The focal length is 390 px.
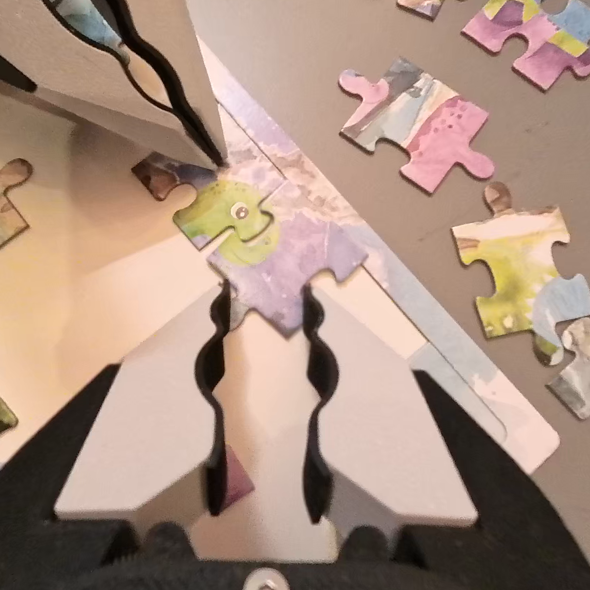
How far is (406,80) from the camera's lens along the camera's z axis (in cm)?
18.2

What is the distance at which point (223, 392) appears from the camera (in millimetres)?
146

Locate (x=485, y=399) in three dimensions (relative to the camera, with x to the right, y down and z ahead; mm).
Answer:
(72, 41, 153)

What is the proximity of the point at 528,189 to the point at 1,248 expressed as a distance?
21.7cm

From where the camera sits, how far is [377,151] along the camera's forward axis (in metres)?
0.175

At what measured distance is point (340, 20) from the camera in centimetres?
18.8

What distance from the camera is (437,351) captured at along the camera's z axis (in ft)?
0.512

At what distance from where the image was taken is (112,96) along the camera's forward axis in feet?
0.417

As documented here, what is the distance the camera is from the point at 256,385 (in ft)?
0.483

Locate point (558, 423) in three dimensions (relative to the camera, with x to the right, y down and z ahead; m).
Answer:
(0.099, 0.050, 0.154)

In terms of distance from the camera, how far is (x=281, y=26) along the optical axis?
184 millimetres

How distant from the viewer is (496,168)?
0.580 ft

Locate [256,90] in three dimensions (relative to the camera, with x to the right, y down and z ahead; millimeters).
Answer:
(-18, -87, 176)
